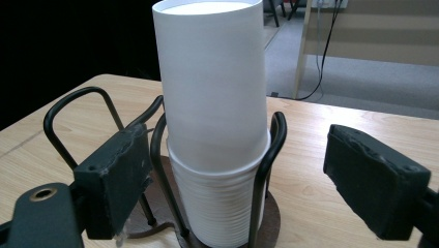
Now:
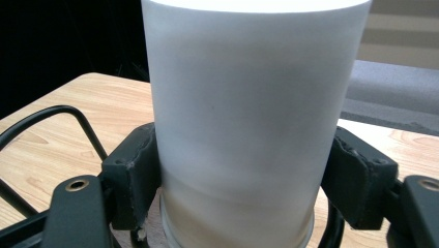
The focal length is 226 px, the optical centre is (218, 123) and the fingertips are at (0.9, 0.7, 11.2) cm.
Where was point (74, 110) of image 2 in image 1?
[100, 90]
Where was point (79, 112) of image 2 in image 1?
[104, 92]
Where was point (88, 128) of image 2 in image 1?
[112, 107]
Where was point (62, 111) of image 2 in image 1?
[91, 90]
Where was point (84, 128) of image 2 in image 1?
[109, 106]
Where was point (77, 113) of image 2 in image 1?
[103, 92]
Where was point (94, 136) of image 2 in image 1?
[116, 115]
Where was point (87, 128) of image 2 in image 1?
[111, 107]
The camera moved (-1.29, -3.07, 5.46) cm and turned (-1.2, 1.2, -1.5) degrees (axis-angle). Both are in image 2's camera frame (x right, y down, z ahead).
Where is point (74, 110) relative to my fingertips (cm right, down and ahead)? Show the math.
Match in image 1: (100, 90)
Lens distortion: small
Without the rotation = (100, 90) rotated by (1.2, -1.2, 1.5) degrees = (94, 82)
Parallax in y = 82 - 110 = -28 px
Pixels from centre = 82 - 123 = -41 px
Depth = (focal length * move down - pixels from centre * move ahead) / parallax = (226 * (-3.07) - (-41) * 5.46) / (-28) = (-693.82 - (-223.86)) / (-28) = -469.96 / (-28) = 16.8 cm
Right of the camera ~ -10.9 cm
Down from the camera ~ -1.0 cm
From the fingertips = (right, down, depth) - fingertips = (-10.9, -1.0, 16.8) - (0.9, 0.7, 11.2) = (-11.8, -1.7, 5.6) cm
Between the fingers? no
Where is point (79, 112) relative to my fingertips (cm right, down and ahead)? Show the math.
Match in image 1: (104, 92)
Lens distortion: small
Without the rotation = (104, 92) rotated by (1.2, -1.2, 1.5) degrees = (99, 84)
Parallax in y = 84 - 112 = -28 px
Pixels from centre = 84 - 123 = -39 px
Depth = (focal length * move down - pixels from centre * move ahead) / parallax = (226 * (-3.07) - (-39) * 5.46) / (-28) = (-693.82 - (-212.94)) / (-28) = -480.88 / (-28) = 17.2 cm
Right of the camera = (x - centre x) * depth / focal length = (79 - 218) * 17.2 / 226 = -10.6 cm
Down from the camera = (y - centre y) * depth / focal length = (112 - 123) * 17.2 / 226 = -0.8 cm
From the fingertips = (right, down, depth) - fingertips = (-10.6, -0.8, 17.2) - (0.9, 0.7, 11.2) = (-11.5, -1.5, 6.0) cm
Between the fingers? no
